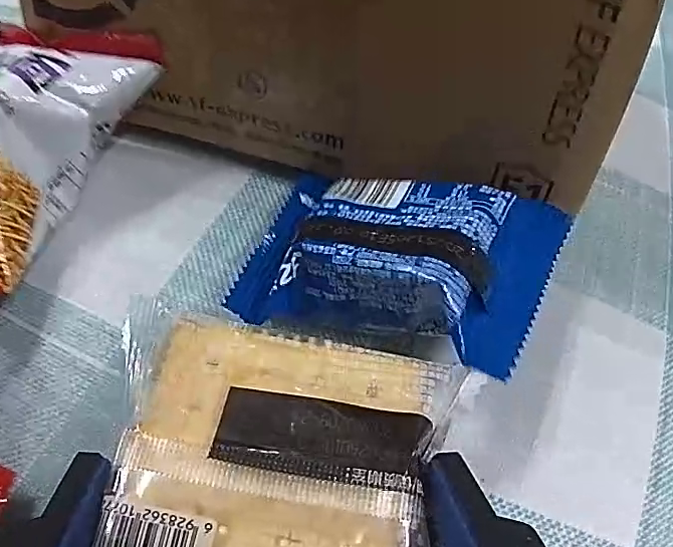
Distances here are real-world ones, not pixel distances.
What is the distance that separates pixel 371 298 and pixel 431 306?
15 millimetres

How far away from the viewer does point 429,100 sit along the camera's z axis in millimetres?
165

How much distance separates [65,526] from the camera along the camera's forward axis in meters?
0.083

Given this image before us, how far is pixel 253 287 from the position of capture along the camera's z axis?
16.4 centimetres

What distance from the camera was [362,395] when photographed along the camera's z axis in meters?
0.118

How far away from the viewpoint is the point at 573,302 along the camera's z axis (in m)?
0.189

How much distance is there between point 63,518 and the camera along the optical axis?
0.085 metres

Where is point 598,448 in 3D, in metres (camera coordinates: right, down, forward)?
(0.074, 0.047, 0.157)

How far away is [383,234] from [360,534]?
0.077 meters

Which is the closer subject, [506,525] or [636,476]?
[506,525]

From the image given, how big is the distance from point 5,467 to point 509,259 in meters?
0.143

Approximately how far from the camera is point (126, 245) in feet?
0.621

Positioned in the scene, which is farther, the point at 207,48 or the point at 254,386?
the point at 207,48

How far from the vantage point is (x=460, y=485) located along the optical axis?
10.1 cm

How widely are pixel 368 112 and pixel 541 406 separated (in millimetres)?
97

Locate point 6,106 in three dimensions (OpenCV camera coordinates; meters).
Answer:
(-0.096, -0.051, 0.160)

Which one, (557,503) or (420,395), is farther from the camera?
(557,503)
